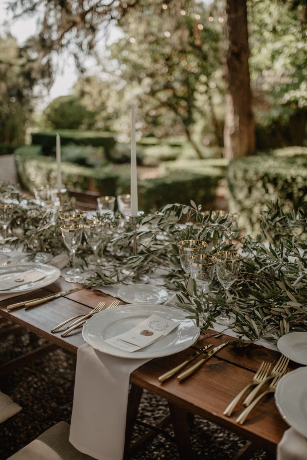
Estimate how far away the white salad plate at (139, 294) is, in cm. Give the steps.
Edges: (117, 294), (168, 294)
Actual size parallel to the image plane ≈ 21.9 cm
Size in pixels = 168 − 117 = 51 px
Focal length ≈ 410 px
Distance = focal length × actual size / size in pixels = 410 × 21.9 / 51 = 176.1 cm
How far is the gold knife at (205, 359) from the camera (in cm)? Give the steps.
Edges: (178, 380), (227, 342)
Actual size parallel to the image plane ≈ 18.8 cm
Size in pixels = √((227 − 178)² + (380 − 342)²) = 62 px
Distance = focal length × actual size / size in pixels = 410 × 18.8 / 62 = 124.3 cm
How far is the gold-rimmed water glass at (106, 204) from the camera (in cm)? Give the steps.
Edges: (96, 200), (115, 200)
Actual size parallel to the image plane ≈ 10.8 cm
Size in pixels = 115 − 96 = 19 px
Distance = focal length × actual size / size in pixels = 410 × 10.8 / 19 = 233.1 cm
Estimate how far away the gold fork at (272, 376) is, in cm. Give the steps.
Edges: (287, 358), (245, 407)
Actual size parallel to the image plane ≈ 18.5 cm
Size in pixels = √((287 − 245)² + (407 − 358)²) = 65 px
Distance = focal length × actual size / size in pixels = 410 × 18.5 / 65 = 116.7 cm
